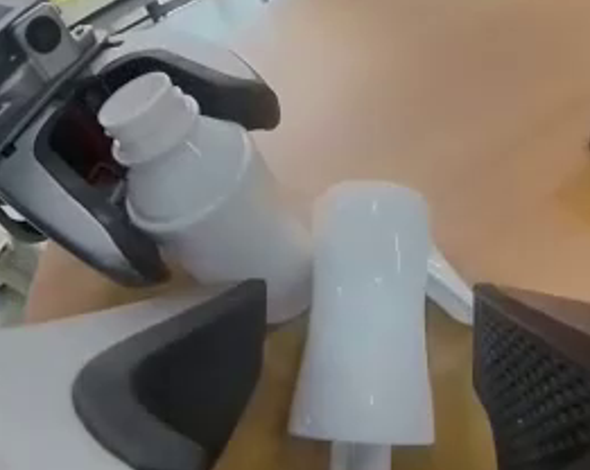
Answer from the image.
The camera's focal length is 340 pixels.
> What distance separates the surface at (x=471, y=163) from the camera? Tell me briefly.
I'd say 22.5 cm.
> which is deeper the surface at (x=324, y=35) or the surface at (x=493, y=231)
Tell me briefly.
It's the surface at (x=324, y=35).
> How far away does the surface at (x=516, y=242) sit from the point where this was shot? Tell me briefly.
I'd estimate 18.4 cm.
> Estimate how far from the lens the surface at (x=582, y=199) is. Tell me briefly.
Roughly 17.4 cm from the viewpoint.
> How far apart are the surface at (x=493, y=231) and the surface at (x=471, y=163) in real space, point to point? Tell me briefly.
Somewhere around 5.9 cm.
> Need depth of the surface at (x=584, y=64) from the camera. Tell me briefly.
That's 21.7 cm.
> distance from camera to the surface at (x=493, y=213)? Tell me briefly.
The depth is 19.9 cm.
